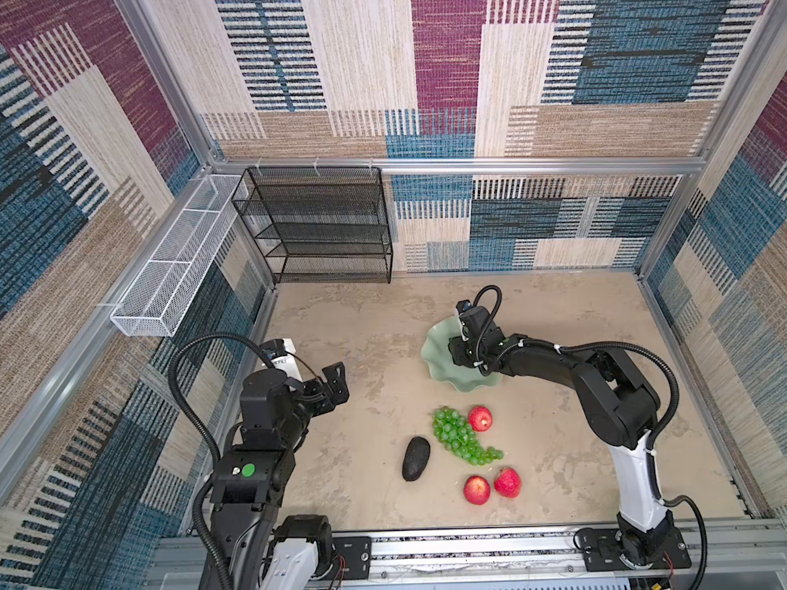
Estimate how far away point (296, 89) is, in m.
0.832
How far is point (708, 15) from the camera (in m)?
0.749
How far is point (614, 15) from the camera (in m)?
0.742
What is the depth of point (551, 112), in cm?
89.0
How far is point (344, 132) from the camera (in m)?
0.914
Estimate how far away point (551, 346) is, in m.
0.667
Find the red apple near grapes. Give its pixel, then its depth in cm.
(480, 418), 88.0 cm
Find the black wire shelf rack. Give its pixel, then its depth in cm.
(310, 225), 112.2 cm
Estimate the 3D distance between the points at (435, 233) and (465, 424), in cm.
57.2
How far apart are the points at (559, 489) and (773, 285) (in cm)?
59.9
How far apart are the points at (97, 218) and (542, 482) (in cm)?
96.6
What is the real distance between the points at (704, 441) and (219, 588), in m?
0.971
